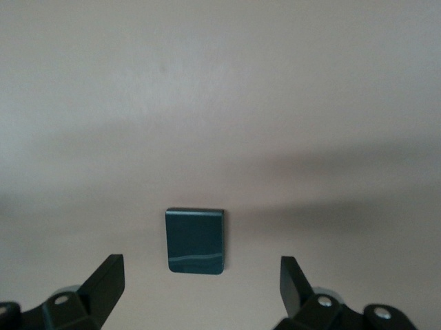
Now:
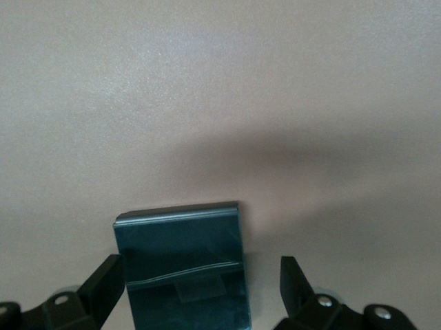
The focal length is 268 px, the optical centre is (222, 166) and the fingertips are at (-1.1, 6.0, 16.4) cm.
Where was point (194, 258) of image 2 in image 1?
[198, 245]
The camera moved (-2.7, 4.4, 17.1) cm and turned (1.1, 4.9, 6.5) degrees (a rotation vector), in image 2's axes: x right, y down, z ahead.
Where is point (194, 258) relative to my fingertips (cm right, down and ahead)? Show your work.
In image 1: (198, 245)
Lens distortion: too large to triangulate
Estimated depth: about 15.2 cm
Right of the camera = (x - centre x) * depth / focal length = (194 - 222) * 15.2 / 268 = -1.6 cm
Down from the camera = (y - centre y) * depth / focal length = (258 - 166) * 15.2 / 268 = 5.2 cm
From the fingertips = (right, down, depth) - fingertips = (-1.6, 5.2, 15.2) - (-1.1, 6.0, 16.4) = (-0.5, -0.8, -1.2) cm
Between the fingers? yes
